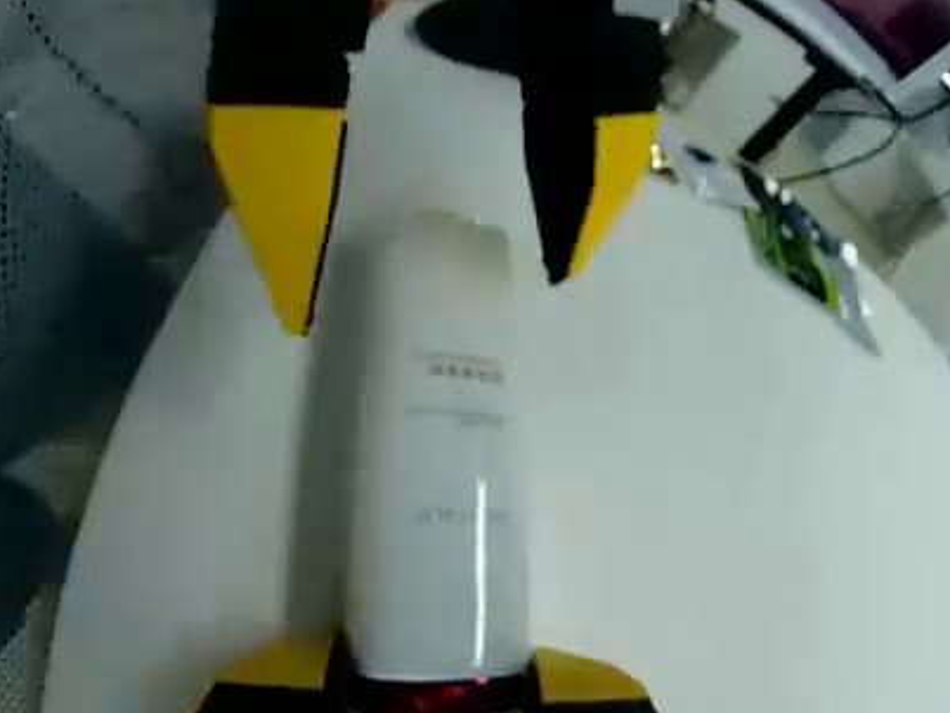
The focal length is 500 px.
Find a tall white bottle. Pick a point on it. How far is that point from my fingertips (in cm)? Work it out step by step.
Where the fingertips would meet: at (475, 622), depth ~ 12.8 cm
Tall white bottle: at (438, 589), depth ~ 9.5 cm
Ahead = object depth - fingertip depth = 9.5 - 12.8 = -3.3 cm
Right of the fingertips ~ -1.0 cm
Down from the fingertips ~ -2.1 cm
Distance = sqrt(ahead**2 + right**2 + down**2) = sqrt((-3.3)**2 + (-1.0)**2 + (-2.1)**2) = 4.0 cm
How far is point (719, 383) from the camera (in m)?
0.197
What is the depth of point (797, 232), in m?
0.280
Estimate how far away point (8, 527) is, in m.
0.103
